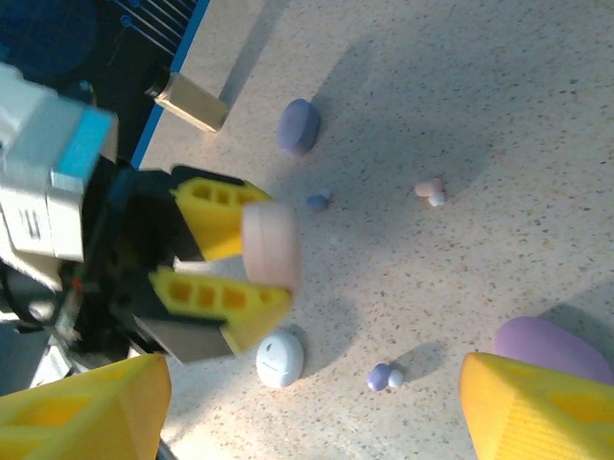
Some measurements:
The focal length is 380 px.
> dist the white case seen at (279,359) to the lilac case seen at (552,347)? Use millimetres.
206 mm.
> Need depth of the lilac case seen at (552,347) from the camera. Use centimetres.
20.8 cm.
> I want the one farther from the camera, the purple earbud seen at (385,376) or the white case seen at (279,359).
The white case.
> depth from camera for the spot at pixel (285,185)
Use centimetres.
41.5 cm.
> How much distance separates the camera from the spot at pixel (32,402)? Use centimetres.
6.9 cm.
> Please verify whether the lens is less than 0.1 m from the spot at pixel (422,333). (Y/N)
N.
